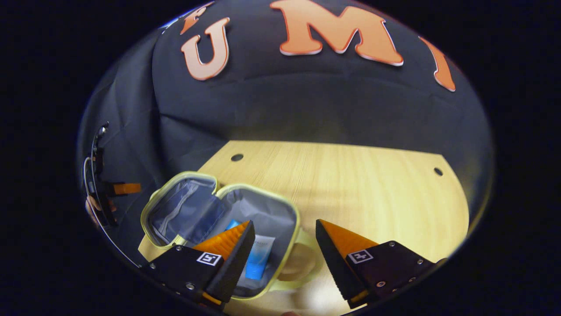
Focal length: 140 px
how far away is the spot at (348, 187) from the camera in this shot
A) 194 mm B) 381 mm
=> B
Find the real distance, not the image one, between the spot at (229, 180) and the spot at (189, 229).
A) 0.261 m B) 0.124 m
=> A
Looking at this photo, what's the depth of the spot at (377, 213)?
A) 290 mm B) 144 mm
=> A
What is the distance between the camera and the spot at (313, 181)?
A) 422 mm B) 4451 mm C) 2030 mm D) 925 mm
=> A
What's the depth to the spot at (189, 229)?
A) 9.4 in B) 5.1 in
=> A
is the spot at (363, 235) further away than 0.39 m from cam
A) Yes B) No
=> B
